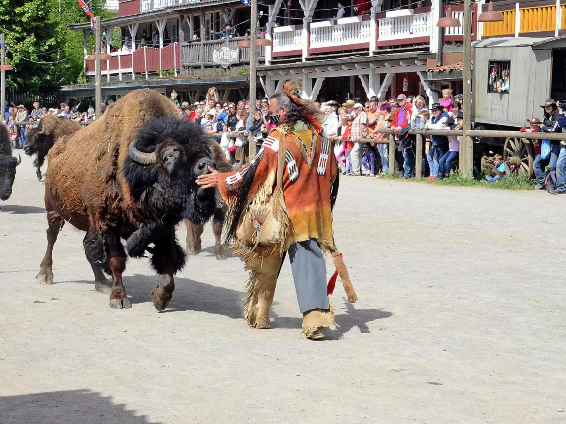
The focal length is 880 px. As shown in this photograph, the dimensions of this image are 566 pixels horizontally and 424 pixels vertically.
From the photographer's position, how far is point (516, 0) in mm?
24616

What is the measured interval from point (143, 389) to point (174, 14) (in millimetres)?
39713

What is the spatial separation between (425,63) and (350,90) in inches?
300

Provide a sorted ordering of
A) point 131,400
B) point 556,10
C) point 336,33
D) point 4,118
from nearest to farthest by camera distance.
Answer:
1. point 131,400
2. point 556,10
3. point 336,33
4. point 4,118

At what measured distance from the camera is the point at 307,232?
6.68 metres

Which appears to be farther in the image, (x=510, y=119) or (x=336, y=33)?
(x=336, y=33)

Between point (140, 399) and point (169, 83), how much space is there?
3550 cm

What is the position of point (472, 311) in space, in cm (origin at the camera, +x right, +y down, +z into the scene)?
(160, 85, 752)

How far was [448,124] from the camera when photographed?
63.6 feet

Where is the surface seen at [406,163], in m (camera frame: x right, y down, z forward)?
(2.78, -1.08, 19.93)

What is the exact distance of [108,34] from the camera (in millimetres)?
51665

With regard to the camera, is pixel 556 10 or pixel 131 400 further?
pixel 556 10

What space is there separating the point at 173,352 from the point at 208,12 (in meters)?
36.6

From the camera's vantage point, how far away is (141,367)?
19.0ft

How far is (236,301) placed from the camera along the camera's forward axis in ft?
26.9

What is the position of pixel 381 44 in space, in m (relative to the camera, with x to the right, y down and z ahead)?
(3.21, -5.47, 28.83)

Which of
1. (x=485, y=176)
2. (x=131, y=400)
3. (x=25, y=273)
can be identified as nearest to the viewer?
(x=131, y=400)

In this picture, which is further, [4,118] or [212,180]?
[4,118]

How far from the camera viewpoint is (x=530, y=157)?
17058 millimetres

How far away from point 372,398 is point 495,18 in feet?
49.3

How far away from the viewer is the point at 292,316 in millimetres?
7600

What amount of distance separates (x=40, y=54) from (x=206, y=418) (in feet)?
158

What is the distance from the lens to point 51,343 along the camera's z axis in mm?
6460
